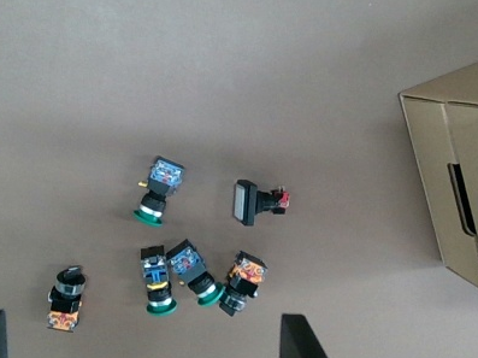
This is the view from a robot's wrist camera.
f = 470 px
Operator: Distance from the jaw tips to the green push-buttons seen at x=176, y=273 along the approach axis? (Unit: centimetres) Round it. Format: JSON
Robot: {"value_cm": 39}
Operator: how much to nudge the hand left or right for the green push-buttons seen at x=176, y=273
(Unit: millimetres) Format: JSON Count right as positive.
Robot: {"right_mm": 12}
